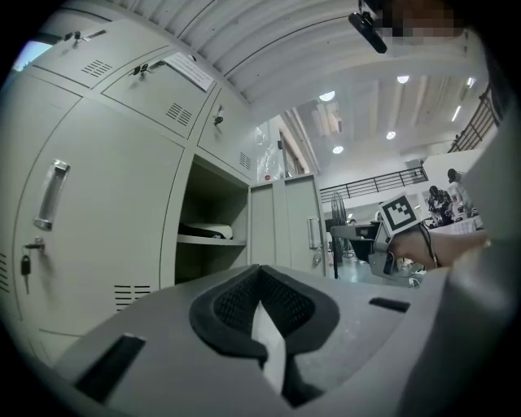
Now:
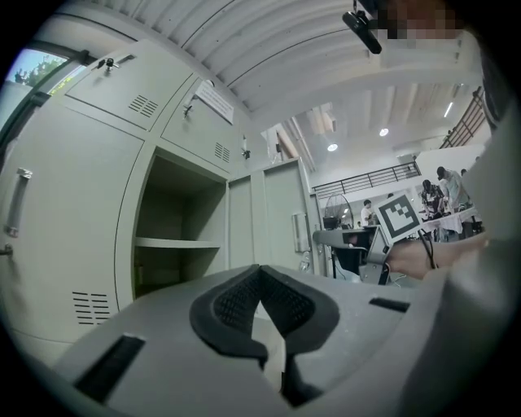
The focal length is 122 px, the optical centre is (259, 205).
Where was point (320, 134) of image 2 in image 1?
[325, 136]
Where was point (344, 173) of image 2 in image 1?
[350, 177]
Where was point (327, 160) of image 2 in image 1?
[332, 163]
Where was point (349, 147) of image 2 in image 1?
[355, 149]
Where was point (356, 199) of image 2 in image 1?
[361, 203]
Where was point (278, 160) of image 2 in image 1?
[280, 158]
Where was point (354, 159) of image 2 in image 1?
[360, 162]
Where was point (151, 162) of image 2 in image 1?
moved
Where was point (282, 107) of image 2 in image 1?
[282, 97]
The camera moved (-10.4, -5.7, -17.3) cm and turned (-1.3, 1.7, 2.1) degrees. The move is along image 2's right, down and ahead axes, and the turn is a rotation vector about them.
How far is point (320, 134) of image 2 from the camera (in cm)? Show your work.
Match in image 1: (325, 136)
Lens distortion: too large to triangulate
Estimated depth ≈ 465.7 cm
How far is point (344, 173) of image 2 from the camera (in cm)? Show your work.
Match in image 1: (350, 177)
Lens distortion: too large to triangulate
Estimated depth ≈ 561.6 cm
